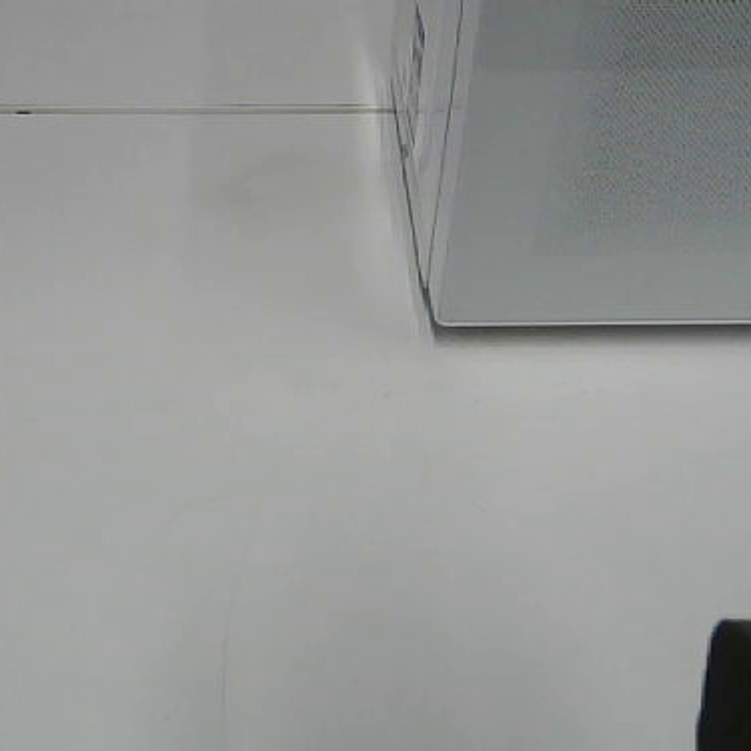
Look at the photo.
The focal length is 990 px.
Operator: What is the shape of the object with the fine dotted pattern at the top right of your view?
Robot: It is boxy, with straight edges and a slightly rounded corner.
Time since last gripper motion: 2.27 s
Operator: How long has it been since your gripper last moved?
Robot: It has been 2.27 s since my gripper last moved.
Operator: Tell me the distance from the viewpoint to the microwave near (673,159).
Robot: 45.8 cm
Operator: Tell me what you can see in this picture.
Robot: I see a smooth whitish surface with a grey box-shaped object with a fine dotted pattern at the top right, a thin dark line near the top left, and part of something black at the lower right edge.
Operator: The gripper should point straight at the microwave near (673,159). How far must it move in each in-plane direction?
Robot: 18.1 cm right, 2.9 cm up
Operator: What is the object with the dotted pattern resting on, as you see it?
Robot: On a smooth whitish surface
